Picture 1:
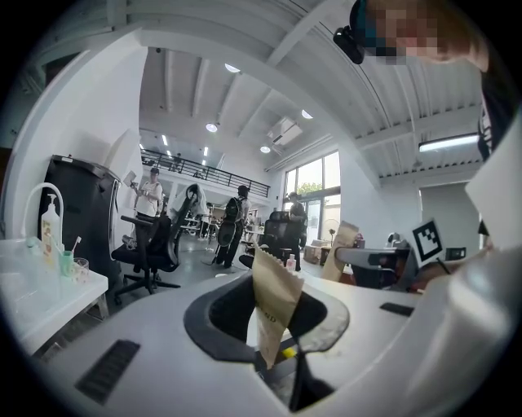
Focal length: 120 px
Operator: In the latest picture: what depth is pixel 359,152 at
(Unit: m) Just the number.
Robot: 1.72
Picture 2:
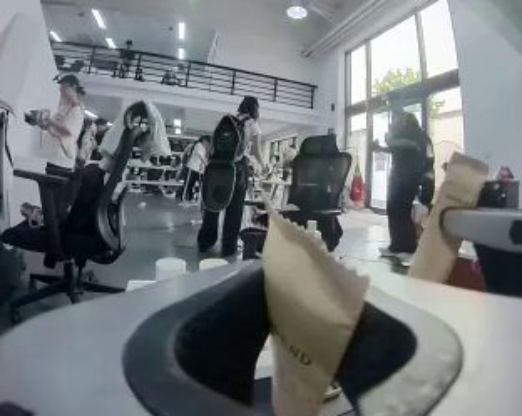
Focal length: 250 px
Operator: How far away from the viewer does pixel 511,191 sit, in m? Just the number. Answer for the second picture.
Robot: 2.07
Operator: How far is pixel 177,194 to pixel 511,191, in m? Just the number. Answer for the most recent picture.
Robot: 5.97
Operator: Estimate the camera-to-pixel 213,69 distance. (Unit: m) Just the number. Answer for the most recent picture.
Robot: 5.50
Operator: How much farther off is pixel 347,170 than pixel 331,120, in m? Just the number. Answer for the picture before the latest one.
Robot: 2.25
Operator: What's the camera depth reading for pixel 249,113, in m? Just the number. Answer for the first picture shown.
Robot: 4.70
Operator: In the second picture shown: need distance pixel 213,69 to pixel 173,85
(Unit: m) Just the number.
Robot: 1.10
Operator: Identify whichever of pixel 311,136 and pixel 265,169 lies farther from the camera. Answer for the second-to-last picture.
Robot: pixel 265,169
